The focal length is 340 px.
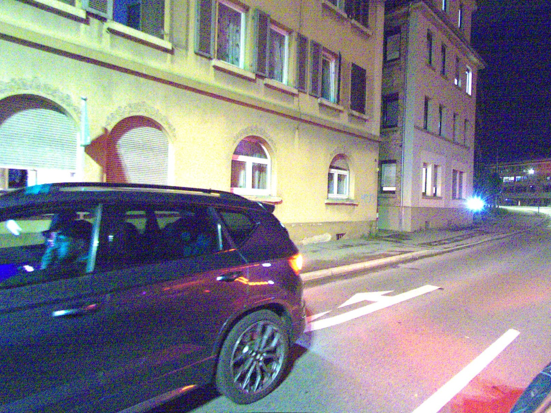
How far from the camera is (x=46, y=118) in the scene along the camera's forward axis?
6021mm

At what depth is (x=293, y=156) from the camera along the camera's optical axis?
1014cm

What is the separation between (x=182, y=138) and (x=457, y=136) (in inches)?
703

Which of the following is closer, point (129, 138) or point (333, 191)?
point (129, 138)

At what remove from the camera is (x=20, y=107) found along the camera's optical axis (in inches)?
228

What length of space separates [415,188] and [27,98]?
14.7 m

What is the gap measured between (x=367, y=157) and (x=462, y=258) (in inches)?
204

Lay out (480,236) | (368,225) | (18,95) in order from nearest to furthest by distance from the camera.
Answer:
(18,95) < (368,225) < (480,236)

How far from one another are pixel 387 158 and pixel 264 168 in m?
8.94

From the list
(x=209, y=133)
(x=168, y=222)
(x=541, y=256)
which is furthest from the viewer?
(x=541, y=256)

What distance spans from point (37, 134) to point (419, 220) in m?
15.0

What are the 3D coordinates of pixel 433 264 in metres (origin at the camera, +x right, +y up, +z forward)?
(3.84, -1.36, 8.31)

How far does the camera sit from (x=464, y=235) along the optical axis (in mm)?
14339

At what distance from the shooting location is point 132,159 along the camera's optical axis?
7078mm

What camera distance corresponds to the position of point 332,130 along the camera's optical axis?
11.5 metres

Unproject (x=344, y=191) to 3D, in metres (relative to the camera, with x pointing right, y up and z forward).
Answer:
(2.60, 0.54, 12.86)

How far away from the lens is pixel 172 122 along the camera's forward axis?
24.5 ft

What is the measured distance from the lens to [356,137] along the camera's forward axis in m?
12.4

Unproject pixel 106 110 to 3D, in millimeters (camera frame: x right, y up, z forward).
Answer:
(-3215, 1767, 6510)

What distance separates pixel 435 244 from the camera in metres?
11.7

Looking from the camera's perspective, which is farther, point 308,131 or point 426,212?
point 426,212

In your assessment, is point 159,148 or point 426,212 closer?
point 159,148

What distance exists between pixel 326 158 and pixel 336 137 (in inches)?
36.0
